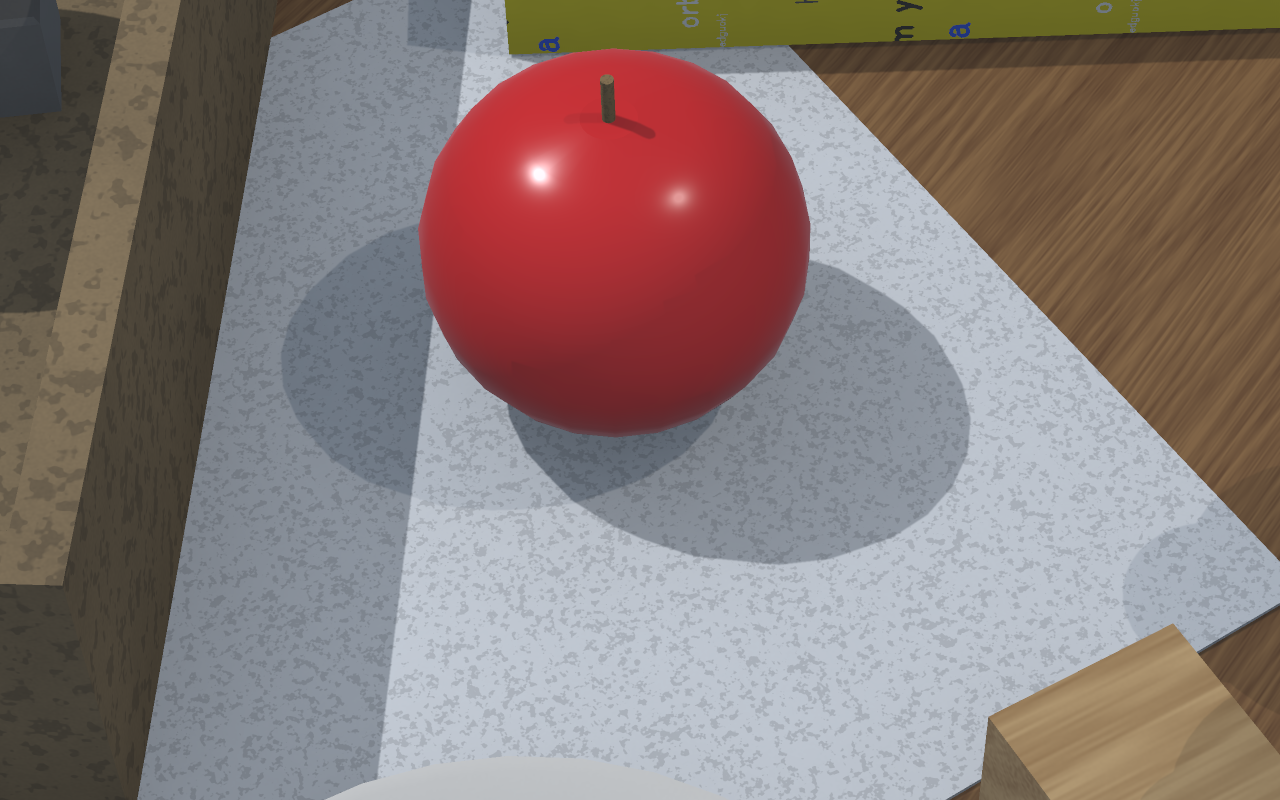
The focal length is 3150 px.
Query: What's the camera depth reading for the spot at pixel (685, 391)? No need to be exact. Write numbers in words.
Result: twenty-three inches
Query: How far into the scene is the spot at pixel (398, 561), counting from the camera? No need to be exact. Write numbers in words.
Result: twenty-four inches
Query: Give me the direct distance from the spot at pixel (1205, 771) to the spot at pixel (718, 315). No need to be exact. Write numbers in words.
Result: five inches
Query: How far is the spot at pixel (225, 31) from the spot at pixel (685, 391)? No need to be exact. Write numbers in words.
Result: five inches
